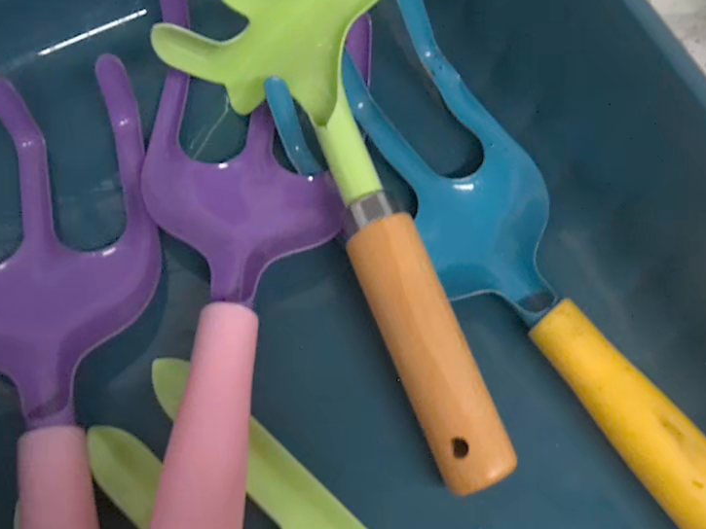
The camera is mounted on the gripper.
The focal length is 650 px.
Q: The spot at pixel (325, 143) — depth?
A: 211 millimeters, roughly.
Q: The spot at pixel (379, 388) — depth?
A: 206 millimeters, roughly.
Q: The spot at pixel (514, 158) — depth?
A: 229 millimeters, roughly.
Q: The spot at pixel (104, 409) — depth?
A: 197 millimeters, roughly.
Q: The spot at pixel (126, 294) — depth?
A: 206 millimeters, roughly.
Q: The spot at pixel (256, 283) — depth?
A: 208 millimeters, roughly.
